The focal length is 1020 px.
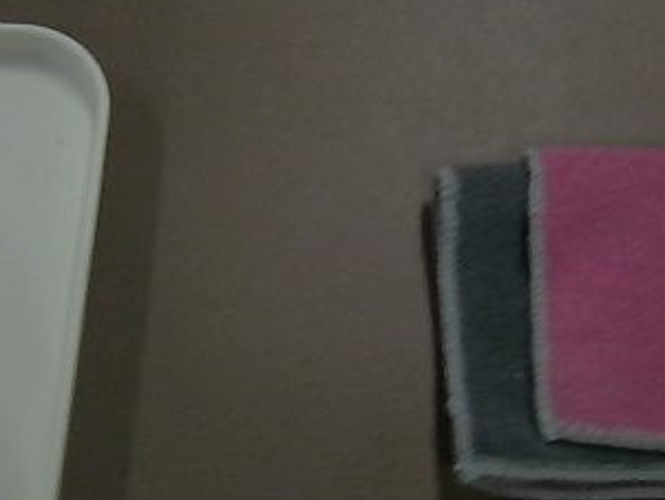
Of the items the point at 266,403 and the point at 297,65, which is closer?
the point at 266,403

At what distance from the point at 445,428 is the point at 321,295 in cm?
6.1

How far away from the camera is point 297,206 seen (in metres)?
0.36

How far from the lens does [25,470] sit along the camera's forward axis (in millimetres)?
317

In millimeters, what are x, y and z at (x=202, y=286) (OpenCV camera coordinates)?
(-44, 12, 346)

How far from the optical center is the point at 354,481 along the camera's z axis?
322 mm

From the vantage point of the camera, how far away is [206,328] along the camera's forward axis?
340mm

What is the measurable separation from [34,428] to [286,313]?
0.09m

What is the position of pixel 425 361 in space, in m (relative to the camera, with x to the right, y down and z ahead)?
(0.031, 0.037, 0.338)

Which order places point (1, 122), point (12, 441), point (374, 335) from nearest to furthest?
1. point (12, 441)
2. point (374, 335)
3. point (1, 122)

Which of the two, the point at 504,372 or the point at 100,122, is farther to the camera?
the point at 100,122

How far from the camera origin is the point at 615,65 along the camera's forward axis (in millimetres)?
385

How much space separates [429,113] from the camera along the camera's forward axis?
37.5cm

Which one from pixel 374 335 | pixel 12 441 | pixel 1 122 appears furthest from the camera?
pixel 1 122

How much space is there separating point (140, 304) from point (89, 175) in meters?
0.05

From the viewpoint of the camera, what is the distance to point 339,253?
0.35 meters

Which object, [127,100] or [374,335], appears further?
[127,100]

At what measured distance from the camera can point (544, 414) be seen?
318 millimetres

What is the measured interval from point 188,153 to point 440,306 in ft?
0.34

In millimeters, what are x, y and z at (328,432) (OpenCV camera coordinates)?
(-1, 59, 328)

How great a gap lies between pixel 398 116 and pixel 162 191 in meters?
0.09

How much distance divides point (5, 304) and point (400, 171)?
0.468 ft

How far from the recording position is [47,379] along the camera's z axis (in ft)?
1.08
